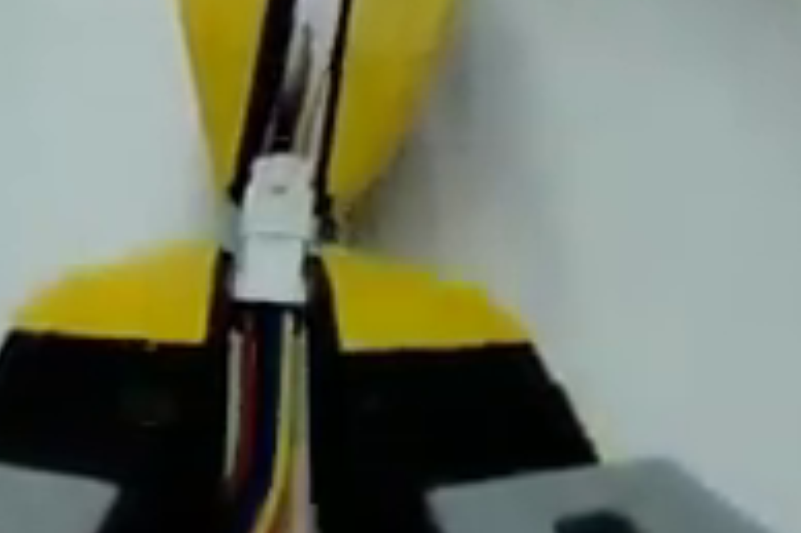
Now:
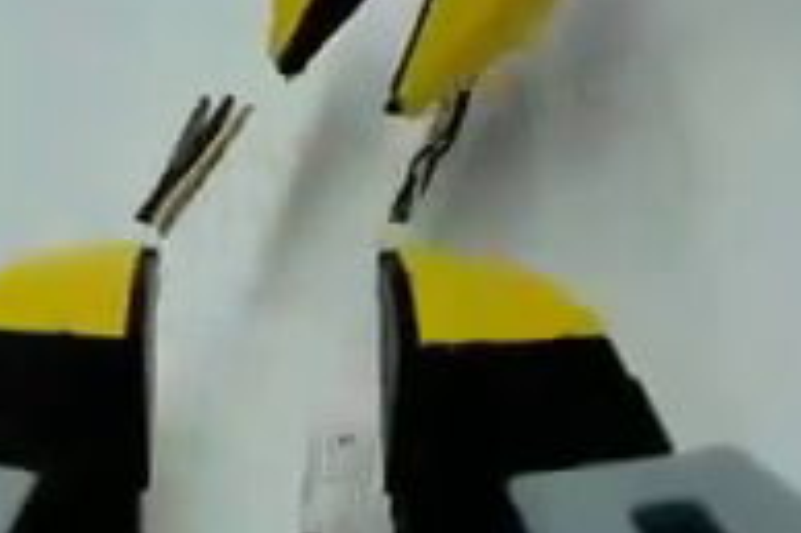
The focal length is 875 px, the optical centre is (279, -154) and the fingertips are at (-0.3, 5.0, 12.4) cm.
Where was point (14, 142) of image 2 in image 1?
out of view
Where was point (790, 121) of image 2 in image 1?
[693, 105]
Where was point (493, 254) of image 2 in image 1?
[415, 257]
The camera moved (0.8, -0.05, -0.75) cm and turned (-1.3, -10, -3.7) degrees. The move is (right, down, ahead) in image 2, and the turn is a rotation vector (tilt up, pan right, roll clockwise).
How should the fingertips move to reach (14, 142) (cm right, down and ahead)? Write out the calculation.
Match in image 1: out of view, so can't triangulate
Depth by eye ≈ 23.0 cm
Right of the camera ≈ -7.5 cm
Down from the camera ≈ 8.4 cm
Offset = (right, down, depth) − fingertips = (-7.5, 8.4, 23.0) − (-0.3, 5.0, 12.4) = (-7.2, 3.4, 10.6) cm
If I closed now, would that point be between the fingertips? no
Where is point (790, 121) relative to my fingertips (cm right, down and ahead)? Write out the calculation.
Match in image 1: (693, 105)
Lens distortion: too large to triangulate
Depth by eye ≈ 22.1 cm
Right of the camera ≈ 15.4 cm
Down from the camera ≈ 8.3 cm
Offset = (right, down, depth) − fingertips = (15.4, 8.3, 22.1) − (-0.3, 5.0, 12.4) = (15.7, 3.3, 9.7) cm
If I closed now, would that point be between the fingertips? no
